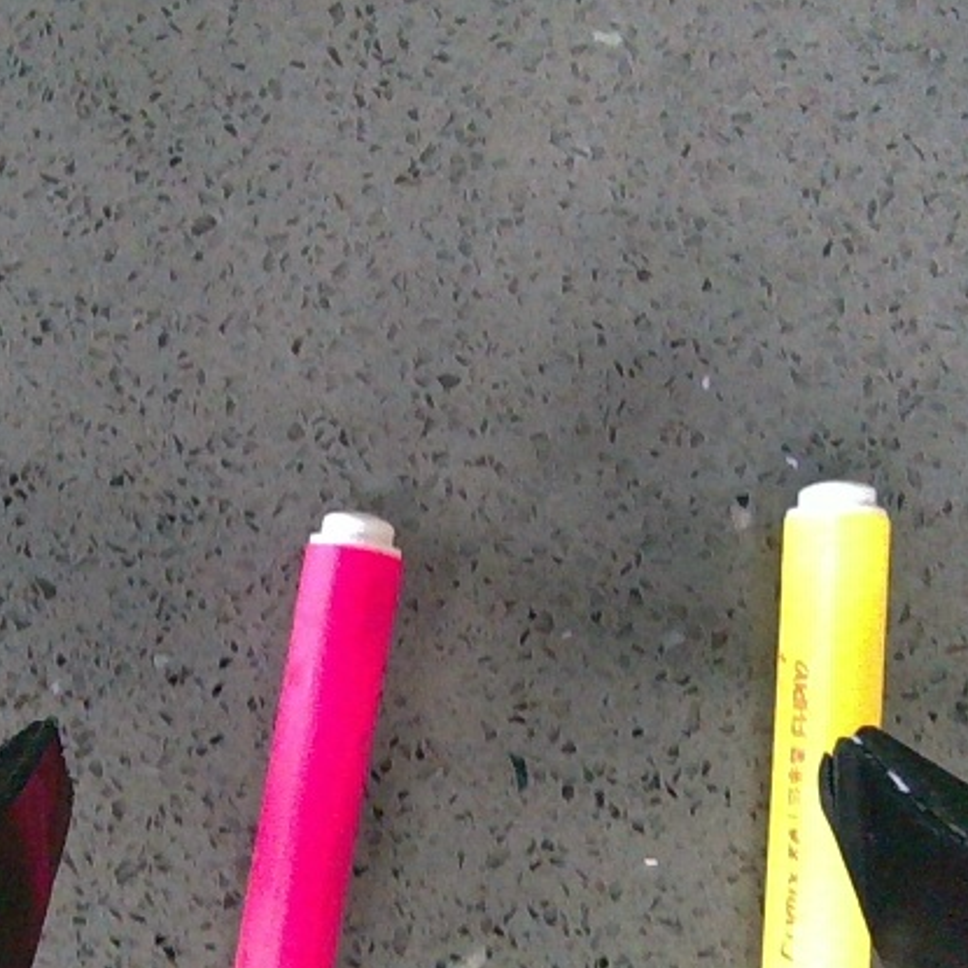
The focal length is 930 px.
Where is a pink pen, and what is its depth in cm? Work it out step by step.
Pixel: (351, 563)
Edge pixels: (264, 799), (358, 815)
Span in the image = √((358 − 264)² + (815 − 799)²) = 95 px
True span ≈ 1.5 cm
Depth = focal length × true span ÷ span in the image = 930 × 1.5 ÷ 95 = 14.7 cm
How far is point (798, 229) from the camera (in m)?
0.159
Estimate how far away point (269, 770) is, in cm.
14.7
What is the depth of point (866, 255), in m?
0.158
